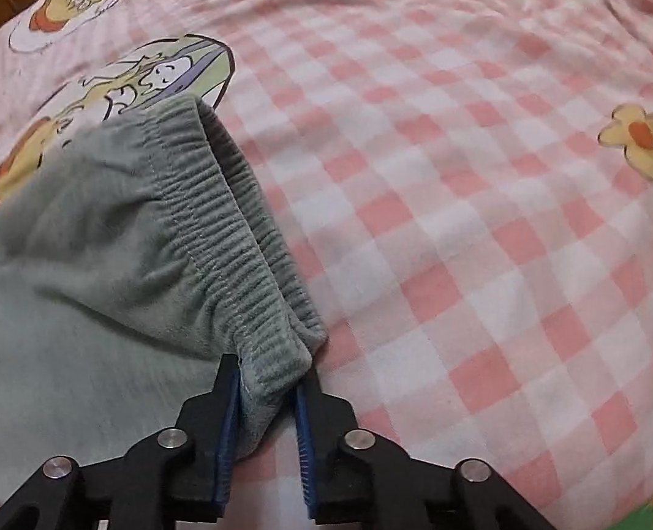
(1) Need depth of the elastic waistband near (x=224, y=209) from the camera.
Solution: 11.6 cm
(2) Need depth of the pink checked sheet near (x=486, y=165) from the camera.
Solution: 14.2 cm
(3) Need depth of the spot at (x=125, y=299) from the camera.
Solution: 12.0 cm
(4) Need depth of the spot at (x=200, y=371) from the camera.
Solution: 11.6 cm
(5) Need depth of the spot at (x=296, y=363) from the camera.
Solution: 10.3 cm
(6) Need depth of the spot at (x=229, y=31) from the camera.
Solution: 26.3 cm
